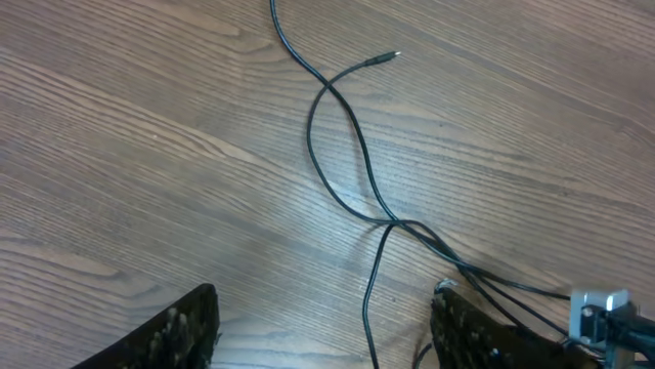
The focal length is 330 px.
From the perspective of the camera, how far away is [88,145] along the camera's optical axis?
33.7 cm

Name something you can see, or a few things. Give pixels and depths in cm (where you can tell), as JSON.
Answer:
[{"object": "cables", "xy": [394, 221]}, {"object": "worktop", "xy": [122, 122], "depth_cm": 34.3}]

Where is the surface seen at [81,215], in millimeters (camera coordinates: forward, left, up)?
(331, 249, -31)

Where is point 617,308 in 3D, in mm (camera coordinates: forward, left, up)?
(222, -195, -83)

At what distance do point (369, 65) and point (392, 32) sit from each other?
0.167 ft

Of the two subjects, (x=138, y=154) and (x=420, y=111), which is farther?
(x=420, y=111)

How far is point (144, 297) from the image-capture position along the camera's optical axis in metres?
0.333

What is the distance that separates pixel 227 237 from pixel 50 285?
17.4 centimetres

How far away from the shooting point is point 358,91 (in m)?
0.380

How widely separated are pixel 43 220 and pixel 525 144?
535 millimetres

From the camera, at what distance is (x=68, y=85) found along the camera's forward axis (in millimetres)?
339

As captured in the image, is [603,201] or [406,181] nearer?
[406,181]

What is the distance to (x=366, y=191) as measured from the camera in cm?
37.1

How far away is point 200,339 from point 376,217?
299 mm

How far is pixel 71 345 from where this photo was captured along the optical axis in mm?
321

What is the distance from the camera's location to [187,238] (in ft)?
1.124

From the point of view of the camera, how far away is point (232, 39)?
0.366m
